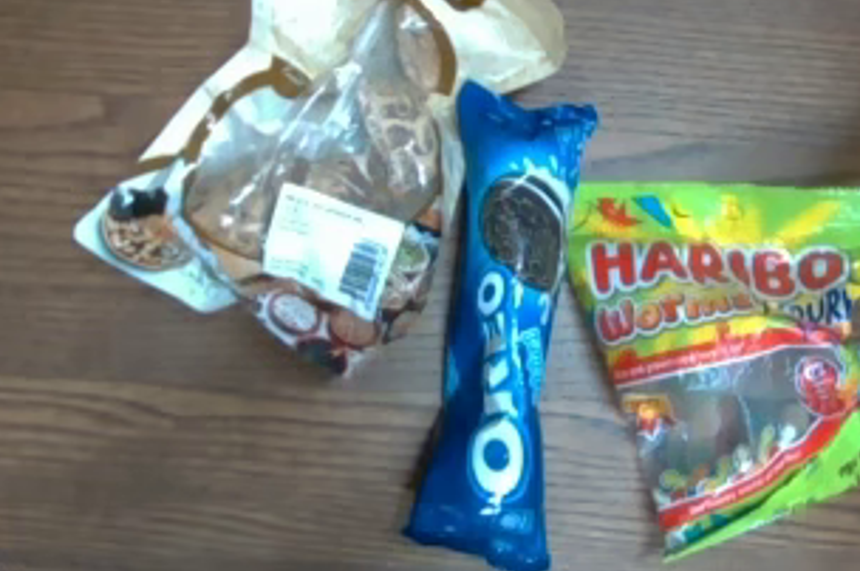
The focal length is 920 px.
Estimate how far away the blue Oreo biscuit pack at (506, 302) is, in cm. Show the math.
Real size ≈ 18.1 cm
Edges: (475, 553), (530, 109)
Apparent size = √((530 − 475)² + (553 − 109)²) = 447 px
Depth = focal length × real size / apparent size = 920 × 18.1 / 447 = 37.3 cm
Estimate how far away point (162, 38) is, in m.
0.40
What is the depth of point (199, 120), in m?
0.38
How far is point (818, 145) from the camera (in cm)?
41.9
